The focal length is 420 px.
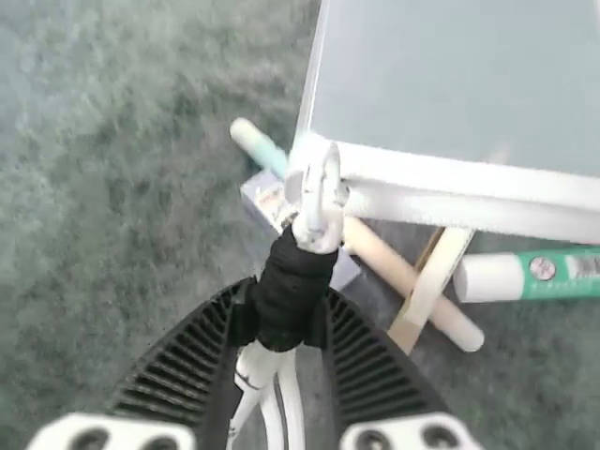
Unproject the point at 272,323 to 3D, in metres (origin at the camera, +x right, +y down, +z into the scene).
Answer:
(-0.010, 0.028, 0.120)

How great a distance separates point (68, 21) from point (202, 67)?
0.07 m

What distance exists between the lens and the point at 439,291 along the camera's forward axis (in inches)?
6.56

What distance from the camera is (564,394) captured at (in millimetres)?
170

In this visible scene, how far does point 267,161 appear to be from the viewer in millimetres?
186

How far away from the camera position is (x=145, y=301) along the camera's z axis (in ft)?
0.61

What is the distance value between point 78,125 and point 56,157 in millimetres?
18

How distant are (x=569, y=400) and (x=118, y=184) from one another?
0.701 ft

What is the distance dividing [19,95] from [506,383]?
258 mm

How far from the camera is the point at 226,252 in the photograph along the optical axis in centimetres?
18.8

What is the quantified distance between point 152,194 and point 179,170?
1.7 centimetres

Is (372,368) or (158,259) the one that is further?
(158,259)

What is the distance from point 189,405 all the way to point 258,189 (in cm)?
10.9

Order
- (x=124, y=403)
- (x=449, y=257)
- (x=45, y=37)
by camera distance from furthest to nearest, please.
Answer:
(x=45, y=37), (x=449, y=257), (x=124, y=403)

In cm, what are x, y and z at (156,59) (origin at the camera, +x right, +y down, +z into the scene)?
(-7.3, -8.0, 20.4)

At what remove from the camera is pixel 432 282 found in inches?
6.53

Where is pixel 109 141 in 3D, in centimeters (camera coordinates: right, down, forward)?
(-9.4, -4.0, 19.9)

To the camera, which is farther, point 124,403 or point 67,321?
point 67,321

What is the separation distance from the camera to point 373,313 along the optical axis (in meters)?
0.18

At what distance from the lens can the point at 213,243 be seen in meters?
0.19

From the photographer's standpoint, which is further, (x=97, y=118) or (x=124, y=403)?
(x=97, y=118)

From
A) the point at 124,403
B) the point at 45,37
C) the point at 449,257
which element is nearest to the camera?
the point at 124,403

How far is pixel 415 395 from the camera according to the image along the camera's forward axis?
87mm
